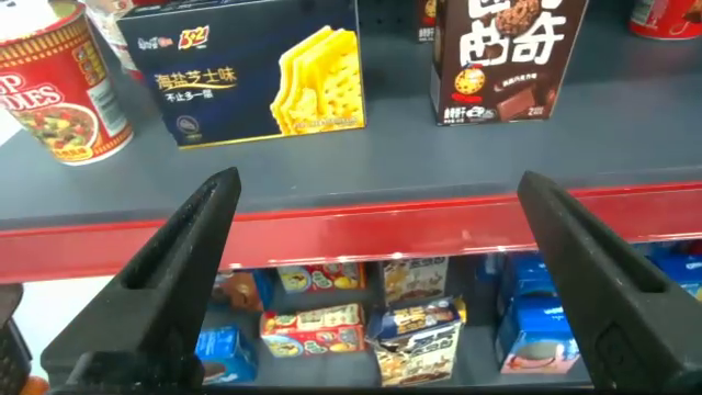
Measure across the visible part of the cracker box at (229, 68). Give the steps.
Physical size ≈ 15.6 cm
Edges: (145, 77), (358, 56)
Size in the image = √((358 − 145)² + (77 − 56)²) = 214 px
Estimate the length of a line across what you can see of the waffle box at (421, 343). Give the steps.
Physical size ≈ 11.2 cm
Edges: (375, 354), (458, 335)
Size in the image = √((458 − 375)² + (354 − 335)²) = 85 px
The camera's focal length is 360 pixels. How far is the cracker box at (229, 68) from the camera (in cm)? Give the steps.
Depth = focal length × physical size ÷ size in the image = 360 × 15.6 ÷ 214 = 26.2 cm
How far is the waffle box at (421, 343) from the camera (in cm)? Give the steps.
Depth = focal length × physical size ÷ size in the image = 360 × 11.2 ÷ 85 = 47.4 cm
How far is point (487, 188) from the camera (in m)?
0.244
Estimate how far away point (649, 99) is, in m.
0.301
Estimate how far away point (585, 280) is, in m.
0.088
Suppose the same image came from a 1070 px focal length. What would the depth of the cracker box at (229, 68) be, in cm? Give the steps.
Depth = focal length × physical size ÷ size in the image = 1070 × 15.6 ÷ 214 = 78.0 cm
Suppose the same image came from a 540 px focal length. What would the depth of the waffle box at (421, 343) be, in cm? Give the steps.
Depth = focal length × physical size ÷ size in the image = 540 × 11.2 ÷ 85 = 71.2 cm
